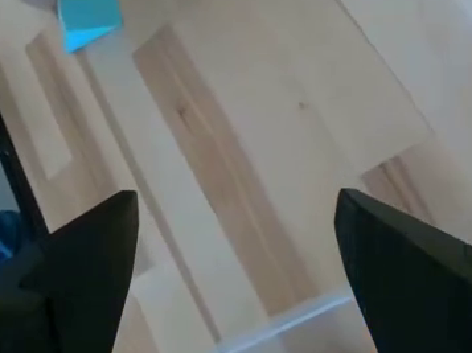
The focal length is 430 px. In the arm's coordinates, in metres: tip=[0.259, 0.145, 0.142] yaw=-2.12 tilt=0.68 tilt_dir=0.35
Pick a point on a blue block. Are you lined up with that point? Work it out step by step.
Blue block: at (89, 9)
Going straight down, the gripper lands at: (362, 181)
Error right in the image ≈ -0.181 m
Error up in the image ≈ 0.119 m
Image right, in the arm's axes = (cos(yaw), sin(yaw)) = (cos(-2.12), sin(-2.12)) = (-0.522, -0.853)
Image up, in the arm's axes = (-sin(yaw), cos(yaw)) = (0.853, -0.522)
Move = error right × image right + error up × image up = -0.181 × (-0.522, -0.853) + 0.119 × (0.853, -0.522) = (0.196, 0.092) m
New position = tip + move = (0.259, 0.145) + (0.196, 0.092) = (0.455, 0.237) m
Distance to move = √(0.196² + 0.092²) = 0.217 m
Lined up (within 0.02 m)? 0.217 ≥ 0.02, so no
